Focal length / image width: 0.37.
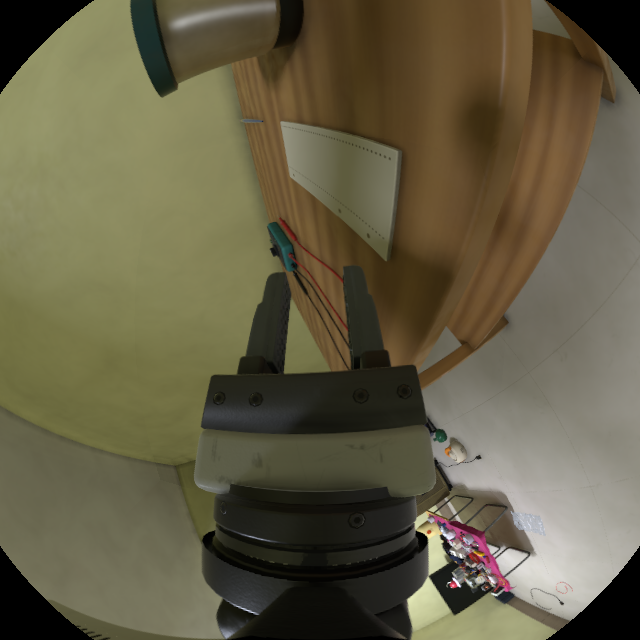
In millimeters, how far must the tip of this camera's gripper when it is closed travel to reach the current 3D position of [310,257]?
255

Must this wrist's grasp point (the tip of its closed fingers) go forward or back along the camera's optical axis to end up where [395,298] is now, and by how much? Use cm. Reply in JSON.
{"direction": "forward", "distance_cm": 4.9}

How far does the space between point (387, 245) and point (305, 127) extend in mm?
140

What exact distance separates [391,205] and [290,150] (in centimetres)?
18.2

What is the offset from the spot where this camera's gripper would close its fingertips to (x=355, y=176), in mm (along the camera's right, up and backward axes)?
(27, 78, -13)

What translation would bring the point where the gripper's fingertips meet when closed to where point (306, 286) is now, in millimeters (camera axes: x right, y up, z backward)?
(-27, 50, -377)

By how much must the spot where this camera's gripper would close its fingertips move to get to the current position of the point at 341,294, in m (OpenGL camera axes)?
(0.030, 0.011, -0.173)

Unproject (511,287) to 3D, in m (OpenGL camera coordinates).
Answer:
(0.435, 0.074, -0.409)

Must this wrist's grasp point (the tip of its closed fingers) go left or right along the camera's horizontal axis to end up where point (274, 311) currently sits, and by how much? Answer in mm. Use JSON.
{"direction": "left", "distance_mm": 18}

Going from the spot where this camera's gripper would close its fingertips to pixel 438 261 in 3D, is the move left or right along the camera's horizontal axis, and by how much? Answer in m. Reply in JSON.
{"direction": "right", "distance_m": 0.067}

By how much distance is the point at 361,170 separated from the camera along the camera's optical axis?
0.433 feet

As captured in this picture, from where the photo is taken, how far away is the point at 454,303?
13.6 cm

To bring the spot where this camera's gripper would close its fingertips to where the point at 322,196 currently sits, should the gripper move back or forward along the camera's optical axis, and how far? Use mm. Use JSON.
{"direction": "forward", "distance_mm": 81}

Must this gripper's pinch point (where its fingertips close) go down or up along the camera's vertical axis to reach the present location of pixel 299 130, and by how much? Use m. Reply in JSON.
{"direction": "up", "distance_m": 0.163}

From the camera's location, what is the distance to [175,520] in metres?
1.46

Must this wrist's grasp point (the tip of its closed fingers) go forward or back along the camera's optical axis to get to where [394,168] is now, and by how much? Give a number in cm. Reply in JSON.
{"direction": "back", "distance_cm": 2.4}

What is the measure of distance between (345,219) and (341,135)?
0.07 meters

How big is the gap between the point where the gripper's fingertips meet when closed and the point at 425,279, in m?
0.07

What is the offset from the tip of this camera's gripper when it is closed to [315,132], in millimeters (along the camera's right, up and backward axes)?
(-2, 136, -27)

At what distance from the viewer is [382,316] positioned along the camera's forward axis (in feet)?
0.70
